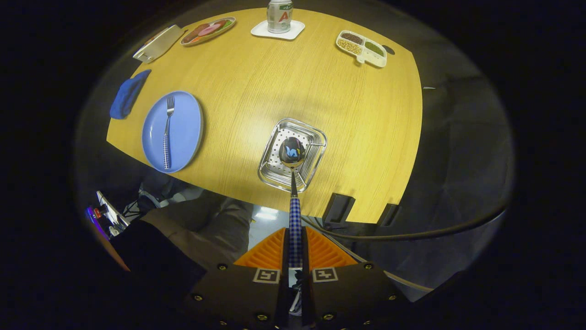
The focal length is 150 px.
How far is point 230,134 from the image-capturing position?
0.837 feet

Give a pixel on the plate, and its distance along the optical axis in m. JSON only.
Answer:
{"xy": [185, 133], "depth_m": 0.233}

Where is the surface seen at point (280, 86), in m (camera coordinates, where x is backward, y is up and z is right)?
(-0.240, 0.177, -0.032)

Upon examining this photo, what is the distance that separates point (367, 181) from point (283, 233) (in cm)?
22.2

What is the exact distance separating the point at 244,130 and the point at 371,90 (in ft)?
0.918

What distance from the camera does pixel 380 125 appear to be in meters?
0.256

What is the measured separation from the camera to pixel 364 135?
0.261m

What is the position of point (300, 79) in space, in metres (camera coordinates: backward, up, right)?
(-0.238, 0.197, 0.007)

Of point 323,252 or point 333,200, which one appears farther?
point 333,200

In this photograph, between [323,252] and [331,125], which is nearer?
[323,252]

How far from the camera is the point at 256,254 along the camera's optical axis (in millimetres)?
89

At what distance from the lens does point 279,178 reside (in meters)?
0.254

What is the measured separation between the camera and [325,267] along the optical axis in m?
0.073

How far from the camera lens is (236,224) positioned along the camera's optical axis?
0.463m

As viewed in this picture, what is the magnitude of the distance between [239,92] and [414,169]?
0.492 meters

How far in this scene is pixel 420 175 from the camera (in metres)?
0.333

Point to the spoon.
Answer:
[293,153]

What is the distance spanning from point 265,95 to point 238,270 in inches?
11.48

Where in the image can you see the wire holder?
(314,137)

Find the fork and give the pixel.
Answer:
(167,133)
